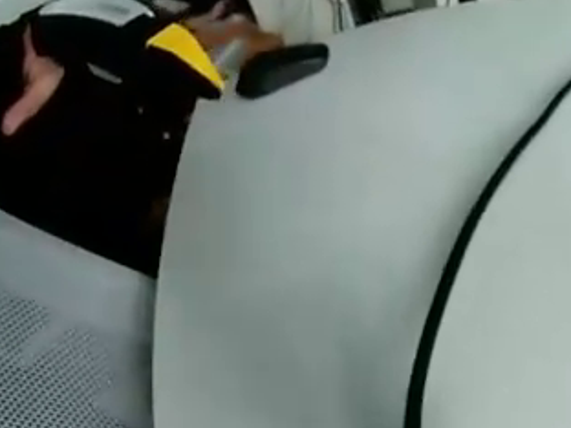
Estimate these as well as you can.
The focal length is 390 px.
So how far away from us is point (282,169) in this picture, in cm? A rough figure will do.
28
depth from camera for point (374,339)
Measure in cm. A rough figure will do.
16
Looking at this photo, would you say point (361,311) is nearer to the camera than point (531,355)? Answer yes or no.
No.
